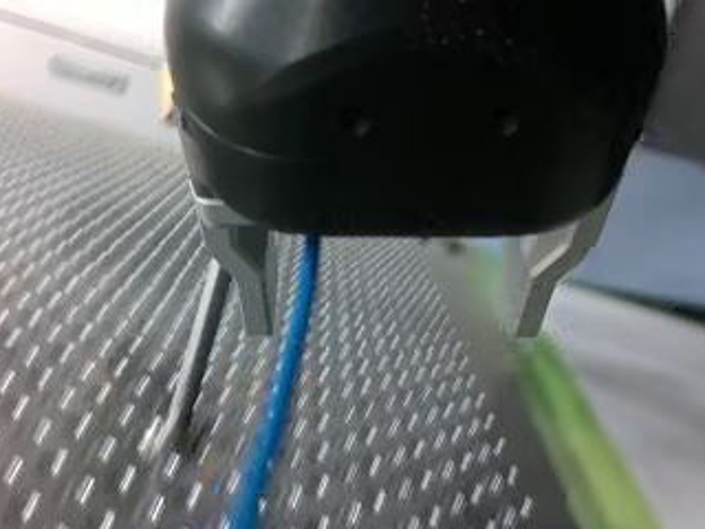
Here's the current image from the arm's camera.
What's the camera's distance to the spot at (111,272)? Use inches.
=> Roughly 13.0 in.
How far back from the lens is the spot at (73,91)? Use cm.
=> Roughly 105.4 cm.
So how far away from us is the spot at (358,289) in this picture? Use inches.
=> Roughly 16.9 in.
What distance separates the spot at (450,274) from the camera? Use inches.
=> Roughly 21.3 in.
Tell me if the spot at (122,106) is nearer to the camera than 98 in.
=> Yes.
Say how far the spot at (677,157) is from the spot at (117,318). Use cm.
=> Roughly 109.4 cm.
